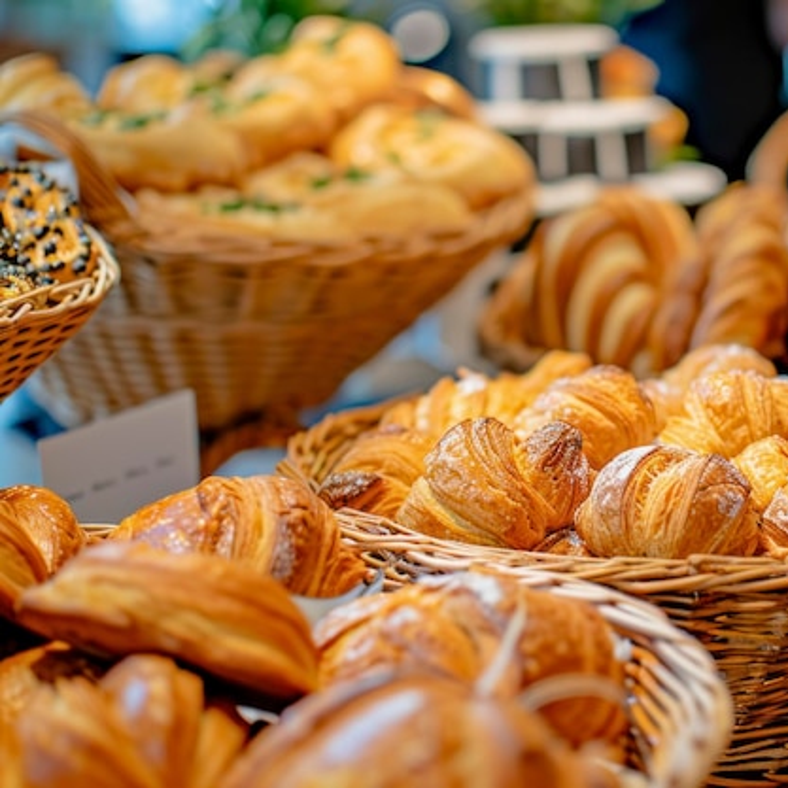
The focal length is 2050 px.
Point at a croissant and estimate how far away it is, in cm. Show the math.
Position in the image: (479, 643)
Edge pixels: (327, 616), (622, 669)
Apparent span = √((622 - 327)² + (669 - 616)²) = 300 px
Actual span ≈ 11.3 cm
Depth = focal length · actual span / apparent span = 2050 · 11.3 / 300 = 77.2 cm
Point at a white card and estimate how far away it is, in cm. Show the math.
Position in the image: (125, 458)
Edge pixels: (50, 488), (195, 429)
Apparent span = √((195 - 50)² + (488 - 429)²) = 157 px
Actual span ≈ 8.7 cm
Depth = focal length · actual span / apparent span = 2050 · 8.7 / 157 = 113.6 cm
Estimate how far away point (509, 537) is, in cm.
95.3
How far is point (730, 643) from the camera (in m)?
0.921
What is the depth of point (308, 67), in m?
1.633
